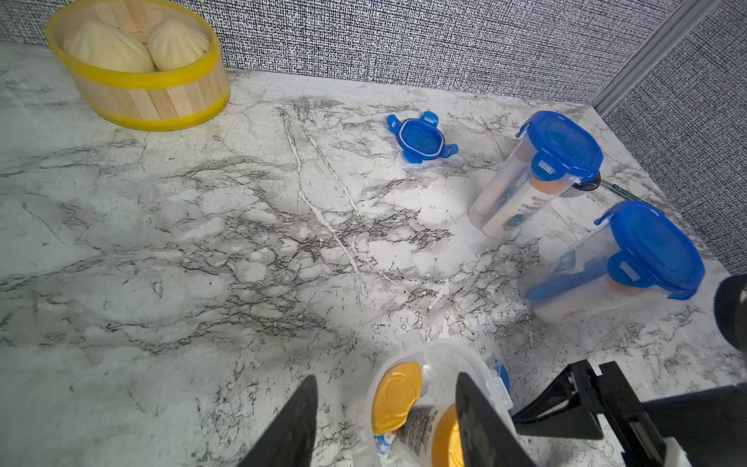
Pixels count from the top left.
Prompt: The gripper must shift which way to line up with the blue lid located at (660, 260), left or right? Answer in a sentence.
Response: Aligning the TCP with the blue lid located at (660, 260) requires a shift to the right.

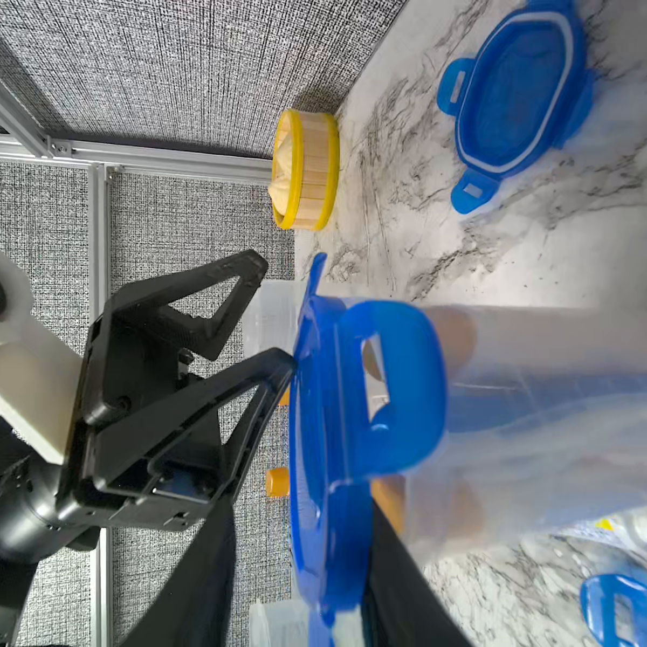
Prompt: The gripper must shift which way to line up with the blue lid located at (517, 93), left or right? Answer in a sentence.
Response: Aligning the TCP with the blue lid located at (517, 93) requires a shift to the right.

